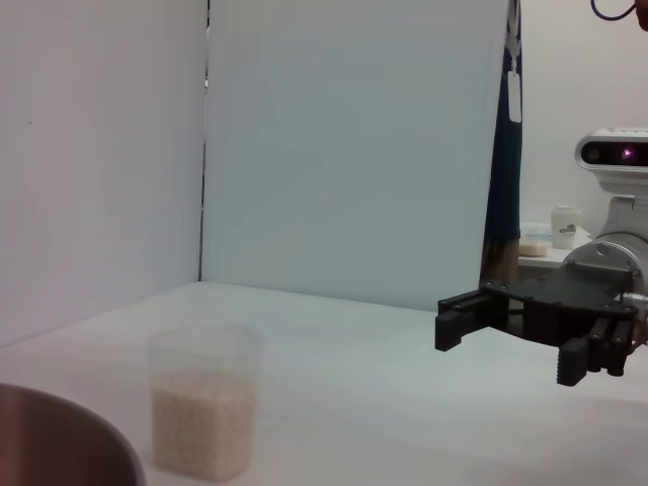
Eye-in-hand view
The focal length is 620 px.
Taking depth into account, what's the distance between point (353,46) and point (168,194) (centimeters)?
~30.7 cm.
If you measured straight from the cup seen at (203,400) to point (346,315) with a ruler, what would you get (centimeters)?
~41.4 cm.
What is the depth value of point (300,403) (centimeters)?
~48.2 cm.
